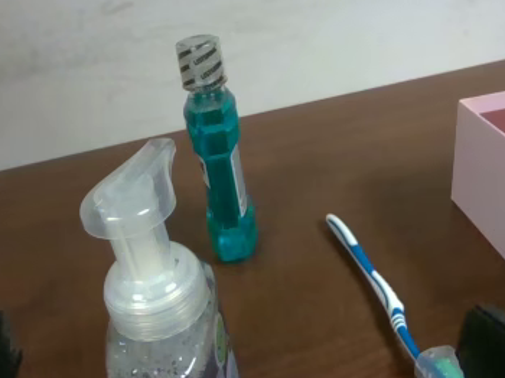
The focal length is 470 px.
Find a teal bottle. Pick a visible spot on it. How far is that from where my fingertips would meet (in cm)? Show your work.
Where the fingertips would meet: pixel (238, 332), depth ≈ 9.5 cm
Teal bottle: pixel (209, 108), depth ≈ 32.5 cm
Forward = object depth − fingertip depth = 32.5 − 9.5 = 23.0 cm
Right of the fingertips ≈ -2.2 cm
Down from the fingertips ≈ -7.4 cm
Straight-line distance = √(forward² + right² + down²) = √(23.0² + (-2.2)² + (-7.4)²) = 24.3 cm
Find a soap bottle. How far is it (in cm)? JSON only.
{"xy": [172, 367], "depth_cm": 17.5}
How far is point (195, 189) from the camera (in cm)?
49.1
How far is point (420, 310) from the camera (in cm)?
30.9
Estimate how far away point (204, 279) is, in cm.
18.9
